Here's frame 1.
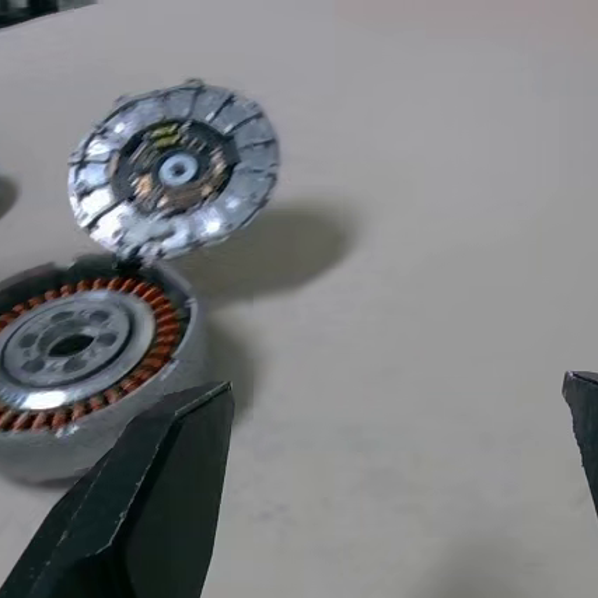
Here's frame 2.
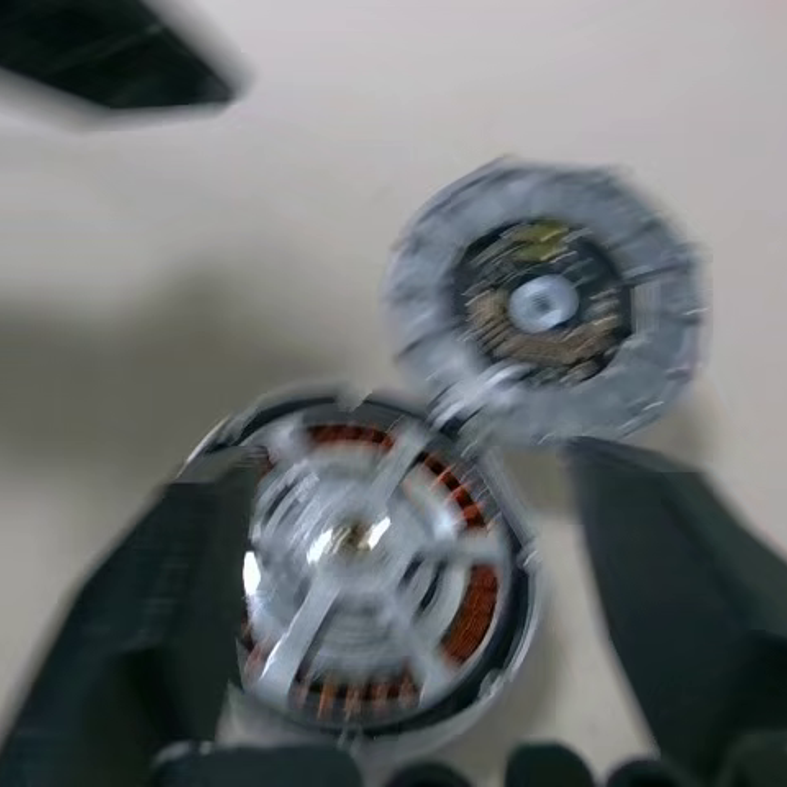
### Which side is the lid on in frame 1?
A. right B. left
B

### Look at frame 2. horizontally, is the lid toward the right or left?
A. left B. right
B

